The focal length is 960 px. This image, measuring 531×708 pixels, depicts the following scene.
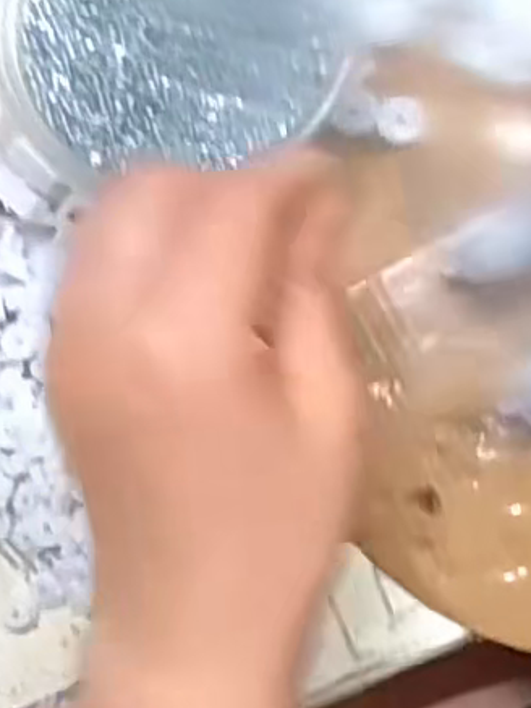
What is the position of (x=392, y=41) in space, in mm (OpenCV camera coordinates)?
(44, -106, 331)

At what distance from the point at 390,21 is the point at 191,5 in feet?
0.229

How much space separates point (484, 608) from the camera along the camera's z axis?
0.305 metres

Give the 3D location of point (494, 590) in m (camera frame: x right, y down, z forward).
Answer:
(0.076, 0.078, 0.305)

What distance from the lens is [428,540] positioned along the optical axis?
31.1 cm

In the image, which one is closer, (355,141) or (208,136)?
(208,136)

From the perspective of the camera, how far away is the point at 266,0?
0.300 metres

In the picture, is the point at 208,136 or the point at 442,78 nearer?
the point at 208,136

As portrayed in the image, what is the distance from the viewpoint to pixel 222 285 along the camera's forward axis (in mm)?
211

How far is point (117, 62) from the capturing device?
11.93 inches

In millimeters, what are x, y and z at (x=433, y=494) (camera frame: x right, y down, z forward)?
(56, 47, 313)

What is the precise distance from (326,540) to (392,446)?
0.103 meters

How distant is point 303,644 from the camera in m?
0.227

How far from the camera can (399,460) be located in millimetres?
316

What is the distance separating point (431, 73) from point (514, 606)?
0.594 ft

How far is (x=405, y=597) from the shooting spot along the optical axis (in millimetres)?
314

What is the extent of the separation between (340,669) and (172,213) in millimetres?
174

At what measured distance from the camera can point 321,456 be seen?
0.709 feet

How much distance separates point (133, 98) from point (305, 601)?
16.5 cm

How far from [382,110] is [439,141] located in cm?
2.2
